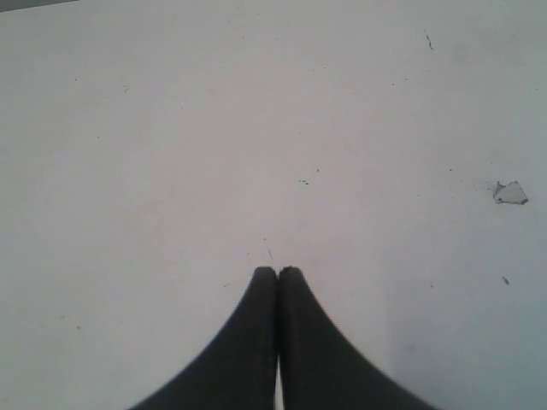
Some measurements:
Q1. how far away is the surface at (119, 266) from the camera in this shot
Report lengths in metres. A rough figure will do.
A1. 0.28 m

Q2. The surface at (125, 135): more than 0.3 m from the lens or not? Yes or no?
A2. yes

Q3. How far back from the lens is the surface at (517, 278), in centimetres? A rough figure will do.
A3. 23 cm

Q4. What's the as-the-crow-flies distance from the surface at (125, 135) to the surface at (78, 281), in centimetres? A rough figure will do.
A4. 16 cm

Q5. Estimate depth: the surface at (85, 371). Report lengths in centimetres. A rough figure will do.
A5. 23 cm

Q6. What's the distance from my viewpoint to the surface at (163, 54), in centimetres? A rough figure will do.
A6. 51 cm

